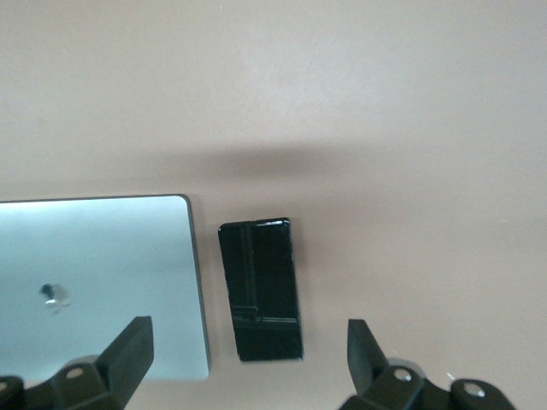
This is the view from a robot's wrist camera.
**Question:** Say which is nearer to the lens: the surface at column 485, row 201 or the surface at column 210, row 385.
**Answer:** The surface at column 485, row 201

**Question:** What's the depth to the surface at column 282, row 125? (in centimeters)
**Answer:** 30.4 cm

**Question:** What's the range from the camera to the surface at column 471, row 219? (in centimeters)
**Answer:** 31.8 cm

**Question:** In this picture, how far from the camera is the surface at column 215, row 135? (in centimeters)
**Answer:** 30.9 cm

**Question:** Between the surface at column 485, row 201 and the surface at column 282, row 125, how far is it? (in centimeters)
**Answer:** 20.7 cm

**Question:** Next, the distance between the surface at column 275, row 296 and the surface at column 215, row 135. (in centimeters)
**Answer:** 17.1 cm

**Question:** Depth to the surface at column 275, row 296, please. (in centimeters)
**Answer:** 33.9 cm

